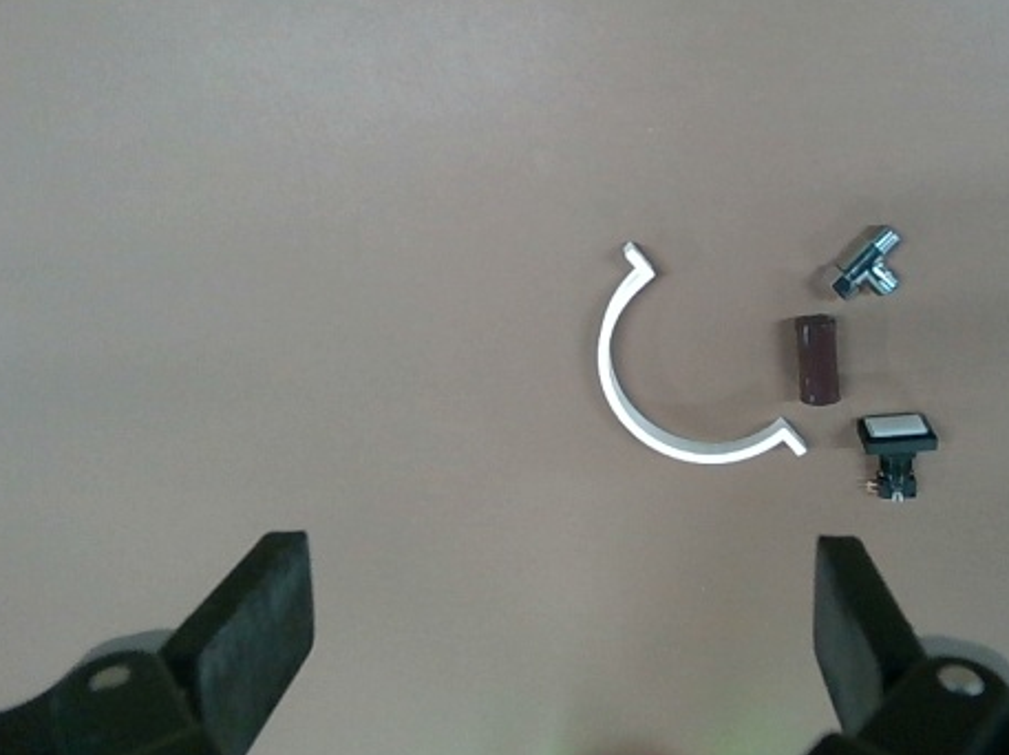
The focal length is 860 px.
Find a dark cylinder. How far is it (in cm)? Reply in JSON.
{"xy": [818, 363], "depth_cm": 60.8}
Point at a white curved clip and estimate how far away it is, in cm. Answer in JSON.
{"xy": [656, 438], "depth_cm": 63.4}
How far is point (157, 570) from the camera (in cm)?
69.8
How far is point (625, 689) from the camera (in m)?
0.692
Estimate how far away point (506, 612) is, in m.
0.686
